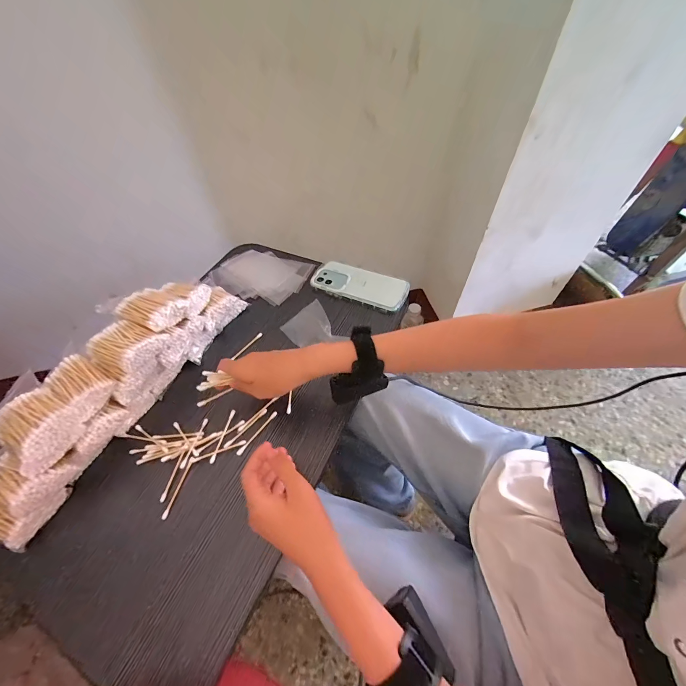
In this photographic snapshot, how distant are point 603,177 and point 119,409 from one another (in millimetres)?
975

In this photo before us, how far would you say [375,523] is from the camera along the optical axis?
0.387 meters

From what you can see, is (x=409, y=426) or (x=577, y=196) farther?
(x=577, y=196)

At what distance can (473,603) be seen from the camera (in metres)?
0.328

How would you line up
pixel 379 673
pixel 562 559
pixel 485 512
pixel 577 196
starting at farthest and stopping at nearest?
pixel 577 196 > pixel 485 512 > pixel 562 559 > pixel 379 673

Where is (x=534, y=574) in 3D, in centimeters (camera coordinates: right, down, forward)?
(20.1, 24.3, 31.6)

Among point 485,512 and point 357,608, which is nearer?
point 357,608

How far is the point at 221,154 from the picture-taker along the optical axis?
2.068 feet

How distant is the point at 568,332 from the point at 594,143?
1.811 ft

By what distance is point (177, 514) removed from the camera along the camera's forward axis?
1.411 feet

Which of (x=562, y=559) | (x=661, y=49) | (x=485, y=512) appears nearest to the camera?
(x=562, y=559)

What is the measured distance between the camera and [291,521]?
0.273 metres

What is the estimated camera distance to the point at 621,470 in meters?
0.381

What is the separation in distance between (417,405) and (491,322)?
0.181m

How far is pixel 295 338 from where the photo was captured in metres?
0.468

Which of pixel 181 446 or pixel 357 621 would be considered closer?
pixel 357 621

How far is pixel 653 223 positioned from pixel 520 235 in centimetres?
56.8

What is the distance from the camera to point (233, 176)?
675 mm

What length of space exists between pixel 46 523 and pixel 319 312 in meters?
0.423

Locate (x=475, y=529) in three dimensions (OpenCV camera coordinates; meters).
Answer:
(0.168, 0.236, 0.380)

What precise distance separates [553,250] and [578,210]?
96 millimetres

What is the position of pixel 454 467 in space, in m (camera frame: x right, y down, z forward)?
(0.154, 0.172, 0.416)

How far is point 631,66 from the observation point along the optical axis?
0.460 meters
